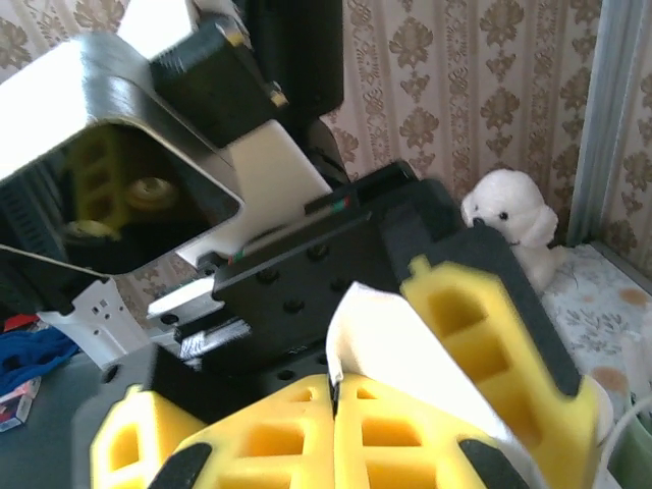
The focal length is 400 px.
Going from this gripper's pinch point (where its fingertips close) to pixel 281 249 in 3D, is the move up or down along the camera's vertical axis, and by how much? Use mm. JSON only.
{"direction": "up", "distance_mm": 34}

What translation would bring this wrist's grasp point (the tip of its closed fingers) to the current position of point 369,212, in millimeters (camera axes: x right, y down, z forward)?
(10, -45, 19)

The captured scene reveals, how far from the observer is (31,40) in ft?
1.768

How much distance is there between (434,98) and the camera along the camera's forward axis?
0.654 meters

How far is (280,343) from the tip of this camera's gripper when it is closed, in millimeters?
47

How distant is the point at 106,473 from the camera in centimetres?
10.0

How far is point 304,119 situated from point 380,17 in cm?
50.4

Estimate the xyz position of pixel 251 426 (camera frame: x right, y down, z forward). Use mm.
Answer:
(-14, 32, 69)

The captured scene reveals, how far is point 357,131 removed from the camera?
2.198 feet

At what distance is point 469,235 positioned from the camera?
0.303ft

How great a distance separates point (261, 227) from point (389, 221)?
5.6 cm

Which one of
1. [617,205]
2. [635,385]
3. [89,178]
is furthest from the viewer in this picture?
[617,205]

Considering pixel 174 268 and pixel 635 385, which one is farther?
pixel 174 268

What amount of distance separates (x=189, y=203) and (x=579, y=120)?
0.809 metres

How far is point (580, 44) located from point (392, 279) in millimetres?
718

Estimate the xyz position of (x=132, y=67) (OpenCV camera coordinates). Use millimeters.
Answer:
(-37, -33, 75)

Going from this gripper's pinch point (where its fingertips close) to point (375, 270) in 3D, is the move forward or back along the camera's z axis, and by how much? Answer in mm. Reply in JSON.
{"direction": "forward", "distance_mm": 28}

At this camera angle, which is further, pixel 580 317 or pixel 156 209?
pixel 580 317

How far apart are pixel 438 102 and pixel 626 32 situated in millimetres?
293

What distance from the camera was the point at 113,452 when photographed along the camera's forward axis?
0.102 metres

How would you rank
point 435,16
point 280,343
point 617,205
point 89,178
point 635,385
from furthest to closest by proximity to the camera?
1. point 617,205
2. point 435,16
3. point 635,385
4. point 280,343
5. point 89,178

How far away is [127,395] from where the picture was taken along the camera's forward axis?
110 mm

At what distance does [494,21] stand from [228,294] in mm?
657

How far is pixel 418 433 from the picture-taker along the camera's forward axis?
7.0cm

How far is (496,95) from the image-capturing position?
0.663 m

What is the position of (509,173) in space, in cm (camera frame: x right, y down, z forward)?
(28.5, -11.1, 62.3)
